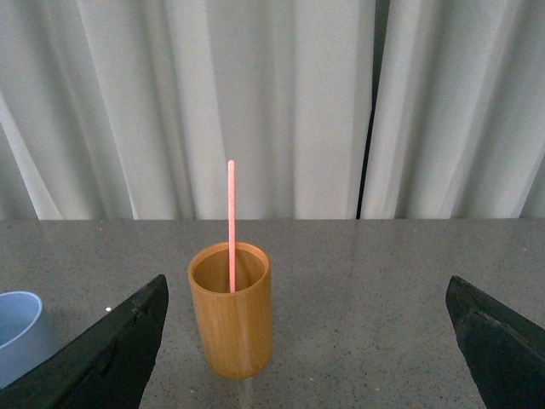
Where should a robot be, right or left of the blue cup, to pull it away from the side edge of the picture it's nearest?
right
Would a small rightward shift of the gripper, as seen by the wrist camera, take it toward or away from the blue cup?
away from
